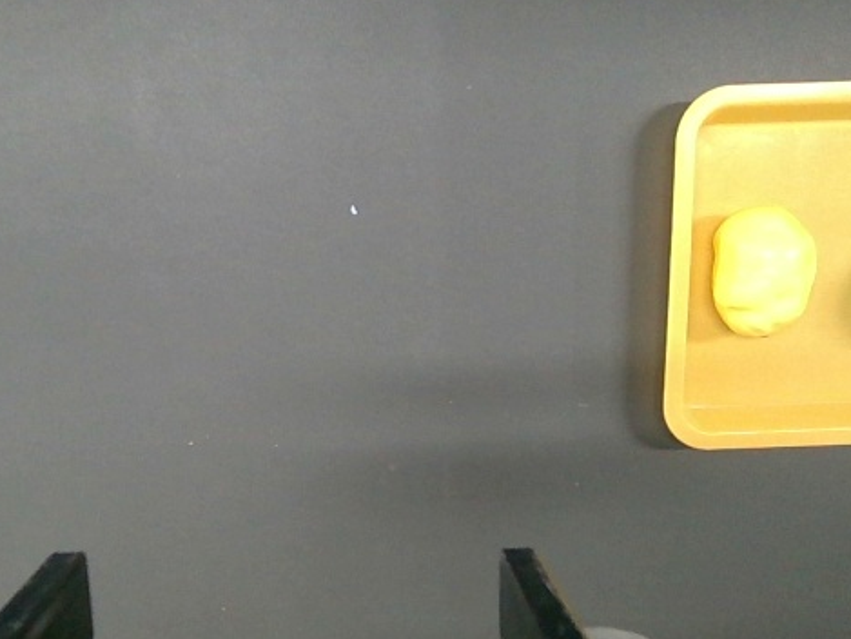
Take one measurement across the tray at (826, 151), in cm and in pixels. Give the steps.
Actual size: about 26.0 cm
Edge pixels: (790, 84), (790, 443)
Size in pixels = 443 - 84 = 359 px
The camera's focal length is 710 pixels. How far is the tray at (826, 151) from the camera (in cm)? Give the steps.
Distance from the camera = focal length * actual size / size in pixels = 710 * 26.0 / 359 = 51.4 cm
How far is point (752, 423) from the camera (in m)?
0.531
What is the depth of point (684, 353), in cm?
51.4
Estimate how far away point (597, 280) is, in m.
0.527
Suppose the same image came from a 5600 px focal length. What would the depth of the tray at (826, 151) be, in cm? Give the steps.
Distance from the camera = focal length * actual size / size in pixels = 5600 * 26.0 / 359 = 405.6 cm
